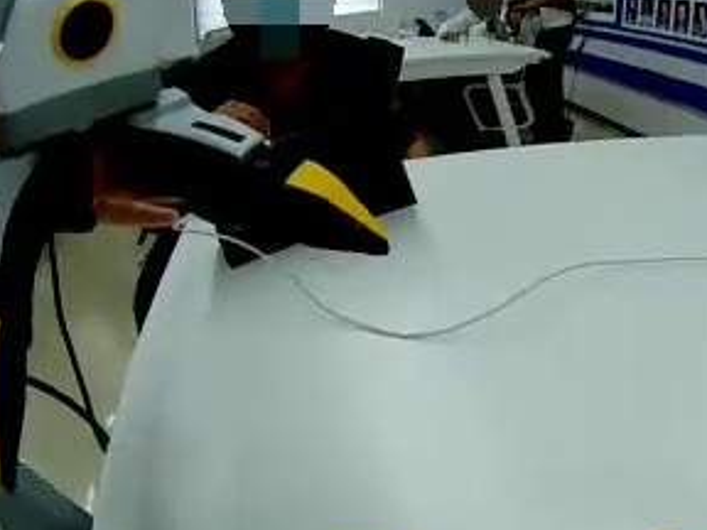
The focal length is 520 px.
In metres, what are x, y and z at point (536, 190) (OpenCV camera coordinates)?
(0.218, -0.093, 0.597)

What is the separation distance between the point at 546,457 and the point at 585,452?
0.023 meters

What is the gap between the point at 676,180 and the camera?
0.584 meters

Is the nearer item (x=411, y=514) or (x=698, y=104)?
(x=411, y=514)

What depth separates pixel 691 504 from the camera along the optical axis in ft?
0.670

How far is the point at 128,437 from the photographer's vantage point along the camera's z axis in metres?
0.334

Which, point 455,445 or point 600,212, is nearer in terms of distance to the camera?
point 455,445

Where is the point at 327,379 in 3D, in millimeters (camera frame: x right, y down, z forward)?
(-20, 78, 356)

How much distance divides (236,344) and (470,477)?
22.3 cm

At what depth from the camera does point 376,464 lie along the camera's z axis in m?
0.281

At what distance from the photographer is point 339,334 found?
0.398m

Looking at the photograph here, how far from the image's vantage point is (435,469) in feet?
0.883

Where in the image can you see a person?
[295, 62]

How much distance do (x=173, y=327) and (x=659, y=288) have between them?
42.8 centimetres

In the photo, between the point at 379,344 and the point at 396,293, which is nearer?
the point at 379,344

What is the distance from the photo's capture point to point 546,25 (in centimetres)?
229.3

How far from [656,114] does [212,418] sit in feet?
11.339

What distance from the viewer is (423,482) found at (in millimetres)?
263
